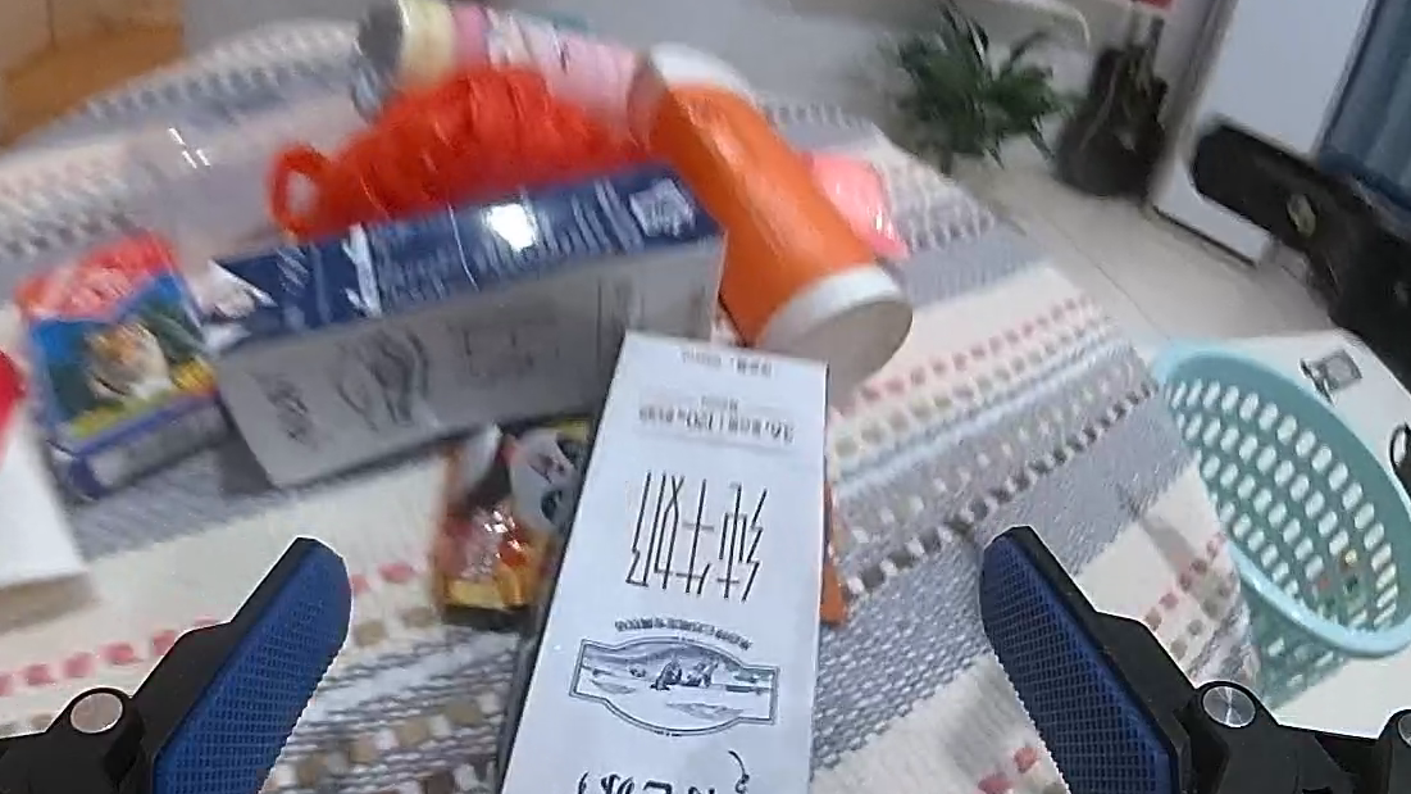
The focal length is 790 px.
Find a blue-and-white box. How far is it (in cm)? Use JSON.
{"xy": [378, 340], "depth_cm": 20.3}
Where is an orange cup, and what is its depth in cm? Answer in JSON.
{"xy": [805, 289], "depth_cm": 24.2}
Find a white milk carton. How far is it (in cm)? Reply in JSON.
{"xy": [655, 757], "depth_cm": 12.5}
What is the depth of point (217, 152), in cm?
26.8
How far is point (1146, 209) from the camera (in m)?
2.38
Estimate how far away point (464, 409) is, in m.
0.23
